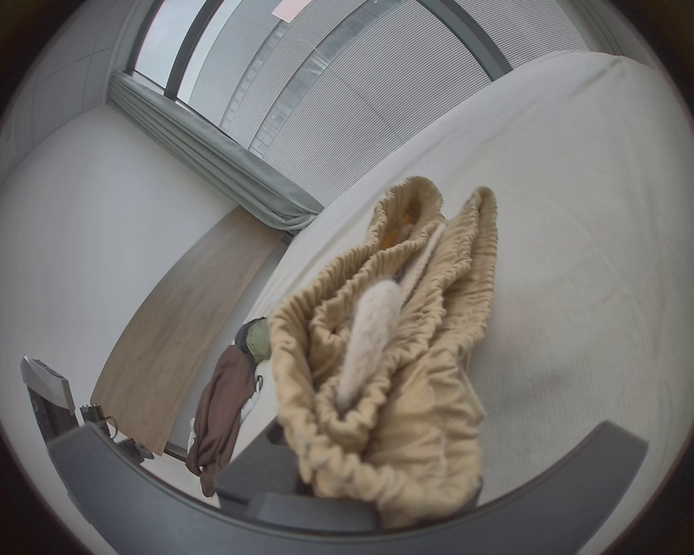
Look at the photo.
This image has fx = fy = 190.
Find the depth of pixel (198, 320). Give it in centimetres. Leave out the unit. 73.4
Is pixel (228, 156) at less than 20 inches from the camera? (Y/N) N
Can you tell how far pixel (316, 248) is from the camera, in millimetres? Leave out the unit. 612
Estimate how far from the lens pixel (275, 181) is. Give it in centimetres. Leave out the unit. 104.3
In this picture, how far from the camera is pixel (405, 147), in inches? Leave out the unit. 25.5
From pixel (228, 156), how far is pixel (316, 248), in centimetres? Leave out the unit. 93.9
